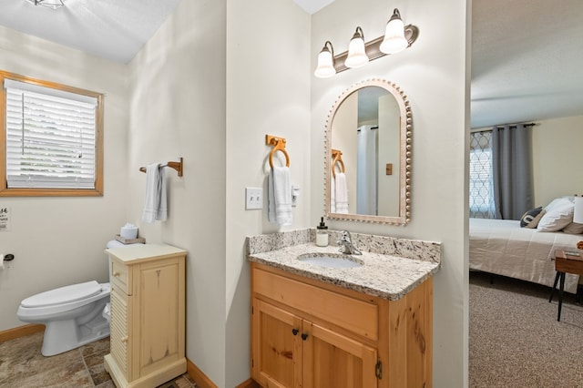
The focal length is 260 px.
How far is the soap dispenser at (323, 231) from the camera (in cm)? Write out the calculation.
Endpoints: (322, 216), (322, 246)
Real size ≈ 19.7 cm
Size in pixels = 246 - 216 = 30 px
Depth = focal length × real size / size in pixels = 260 × 19.7 / 30 = 170.7 cm
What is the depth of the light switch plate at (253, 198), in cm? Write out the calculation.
Endpoints: (253, 187), (253, 210)
Real size ≈ 13.3 cm
Size in pixels = 210 - 187 = 23 px
Depth = focal length × real size / size in pixels = 260 × 13.3 / 23 = 150.3 cm
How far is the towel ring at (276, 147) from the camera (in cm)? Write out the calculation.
Endpoints: (266, 134), (272, 168)
Real size ≈ 21.5 cm
Size in pixels = √((272 - 266)² + (168 - 134)²) = 35 px
Depth = focal length × real size / size in pixels = 260 × 21.5 / 35 = 159.7 cm
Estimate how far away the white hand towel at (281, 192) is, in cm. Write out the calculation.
Endpoints: (280, 166), (280, 225)
Real size ≈ 35.9 cm
Size in pixels = 225 - 166 = 59 px
Depth = focal length × real size / size in pixels = 260 × 35.9 / 59 = 158.2 cm
